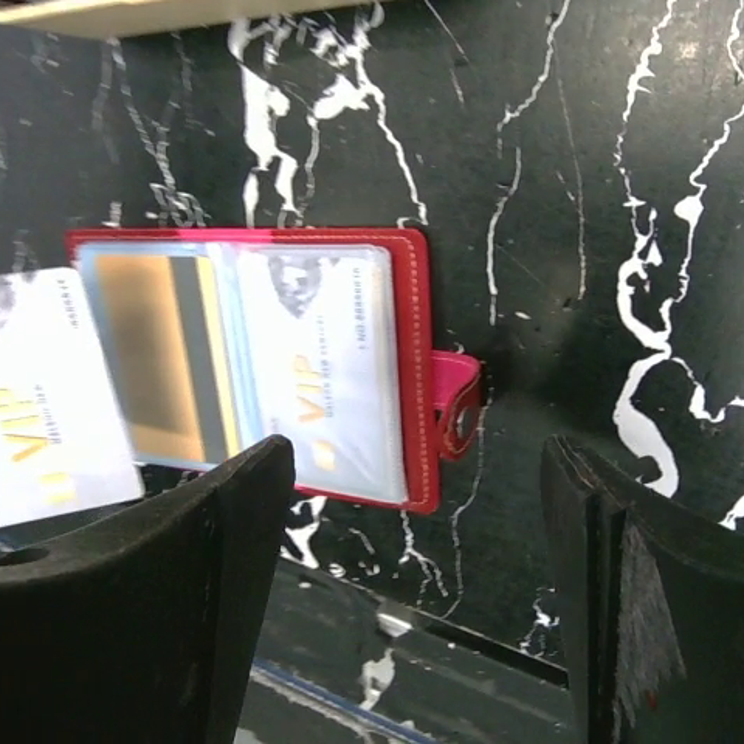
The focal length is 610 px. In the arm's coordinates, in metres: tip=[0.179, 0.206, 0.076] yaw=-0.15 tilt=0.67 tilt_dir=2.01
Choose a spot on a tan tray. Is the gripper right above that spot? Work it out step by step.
Tan tray: pixel (129, 24)
Spot straight below the gripper: (455, 409)
Gap right in the image ≈ -0.114 m
Gap up in the image ≈ 0.106 m
Image right, in the arm's axes = (cos(yaw), sin(yaw)) = (cos(-0.15), sin(-0.15)) = (0.989, -0.149)
Image up, in the arm's axes = (-sin(yaw), cos(yaw)) = (0.149, 0.989)
Move = gap right × image right + gap up × image up = -0.114 × (0.989, -0.149) + 0.106 × (0.149, 0.989) = (-0.097, 0.122) m
New position = tip + move = (0.179, 0.206) + (-0.097, 0.122) = (0.082, 0.328) m
Length of the move = √((-0.097)² + 0.122²) = 0.156 m
Lined up (within 0.02 m)? 0.156 ≥ 0.02, so no
